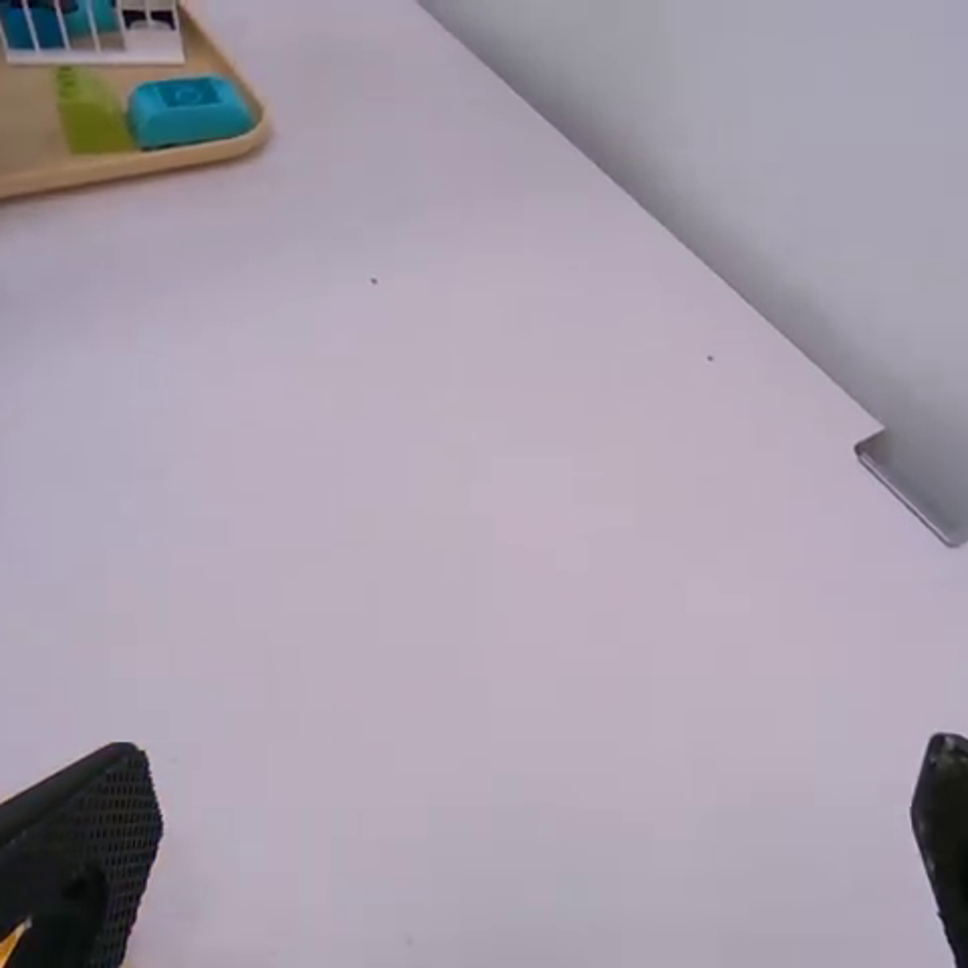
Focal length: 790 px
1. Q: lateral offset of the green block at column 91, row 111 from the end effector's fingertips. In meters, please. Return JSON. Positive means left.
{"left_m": 0.228}
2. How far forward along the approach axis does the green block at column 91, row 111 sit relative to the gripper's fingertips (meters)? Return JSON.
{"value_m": 0.379}
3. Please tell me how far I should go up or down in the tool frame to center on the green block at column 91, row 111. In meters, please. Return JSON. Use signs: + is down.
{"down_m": -0.073}
